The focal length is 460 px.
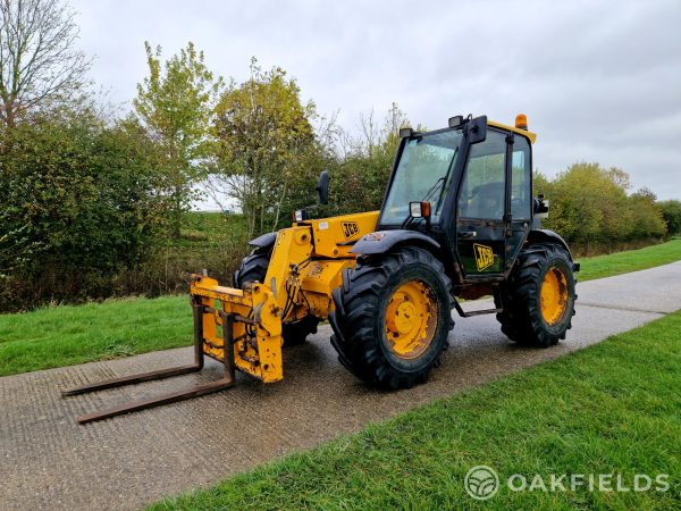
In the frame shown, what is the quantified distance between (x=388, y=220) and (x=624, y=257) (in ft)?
53.6

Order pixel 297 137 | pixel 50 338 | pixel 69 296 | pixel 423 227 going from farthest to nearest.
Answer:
pixel 297 137, pixel 69 296, pixel 50 338, pixel 423 227

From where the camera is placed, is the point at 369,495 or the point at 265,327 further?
the point at 265,327

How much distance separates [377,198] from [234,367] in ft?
32.6

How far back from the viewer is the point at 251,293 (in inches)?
136

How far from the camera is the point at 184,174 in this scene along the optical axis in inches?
439

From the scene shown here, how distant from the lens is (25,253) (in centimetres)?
846

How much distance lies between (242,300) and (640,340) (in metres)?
4.37

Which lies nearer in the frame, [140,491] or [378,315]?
[140,491]

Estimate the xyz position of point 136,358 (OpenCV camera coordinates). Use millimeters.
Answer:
(-2103, 1060, 4730)

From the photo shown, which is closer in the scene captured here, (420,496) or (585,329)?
(420,496)

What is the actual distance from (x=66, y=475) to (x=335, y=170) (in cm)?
1143

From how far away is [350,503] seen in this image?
2191mm

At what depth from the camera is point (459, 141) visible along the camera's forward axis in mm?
4496

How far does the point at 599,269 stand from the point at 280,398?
12199mm

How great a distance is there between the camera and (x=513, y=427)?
2918 millimetres

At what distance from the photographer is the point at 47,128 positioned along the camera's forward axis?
29.6ft

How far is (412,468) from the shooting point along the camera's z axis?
2.48 metres

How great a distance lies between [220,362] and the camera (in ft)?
14.7

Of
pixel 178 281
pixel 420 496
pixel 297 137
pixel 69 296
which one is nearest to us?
pixel 420 496

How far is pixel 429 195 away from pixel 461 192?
0.99ft

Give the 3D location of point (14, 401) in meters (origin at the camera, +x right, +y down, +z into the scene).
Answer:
(-2.52, 1.12, 3.53)

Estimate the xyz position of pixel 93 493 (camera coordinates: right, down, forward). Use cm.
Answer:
(-125, 120, 232)
